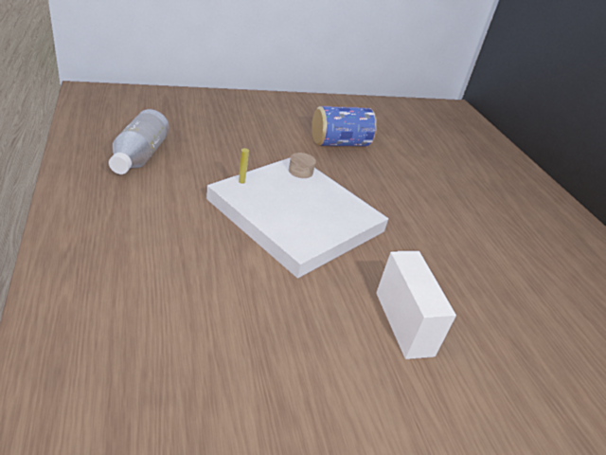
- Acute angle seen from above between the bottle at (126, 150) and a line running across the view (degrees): 82 degrees
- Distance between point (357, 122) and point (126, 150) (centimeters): 42.2cm
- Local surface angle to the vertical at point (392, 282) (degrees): 0 degrees
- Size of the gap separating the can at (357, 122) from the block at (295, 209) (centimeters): 8.6cm
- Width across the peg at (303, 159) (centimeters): 4.3cm
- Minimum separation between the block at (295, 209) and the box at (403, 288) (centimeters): 8.2cm
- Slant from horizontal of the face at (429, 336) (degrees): 90 degrees
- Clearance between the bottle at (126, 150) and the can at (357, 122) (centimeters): 27.6cm
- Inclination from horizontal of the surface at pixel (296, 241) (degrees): 0 degrees
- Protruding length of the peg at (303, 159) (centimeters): 2.4cm
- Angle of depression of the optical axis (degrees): 37 degrees
